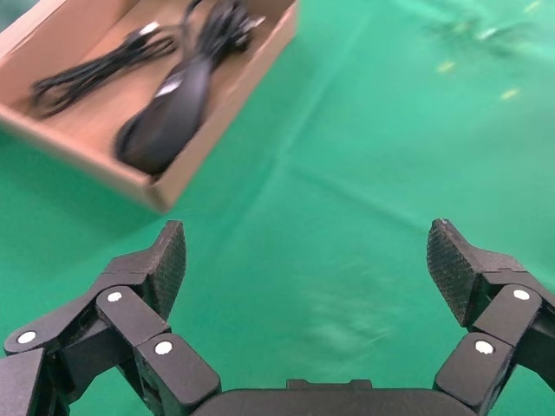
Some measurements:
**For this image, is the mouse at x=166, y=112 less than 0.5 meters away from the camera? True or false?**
True

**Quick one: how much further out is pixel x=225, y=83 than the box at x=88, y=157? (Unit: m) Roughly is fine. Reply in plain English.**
Behind the box at x=88, y=157, at a greater camera distance, sits pixel x=225, y=83, by 0.09 meters.

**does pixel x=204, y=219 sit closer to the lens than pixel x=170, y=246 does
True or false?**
False

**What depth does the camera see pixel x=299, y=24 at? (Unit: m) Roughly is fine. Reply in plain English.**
The estimated depth of pixel x=299, y=24 from the camera is 0.40 meters.

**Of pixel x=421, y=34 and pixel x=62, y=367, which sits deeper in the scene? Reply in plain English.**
Of pixel x=421, y=34 and pixel x=62, y=367, the one with the larger depth is pixel x=421, y=34.

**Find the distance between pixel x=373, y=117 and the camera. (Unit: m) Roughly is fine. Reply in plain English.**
Pixel x=373, y=117 sits 0.35 meters from the camera.

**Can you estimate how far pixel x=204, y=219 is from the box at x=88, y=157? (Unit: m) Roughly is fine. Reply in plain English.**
Going straight from the box at x=88, y=157 to pixel x=204, y=219 covers 0.10 meters.

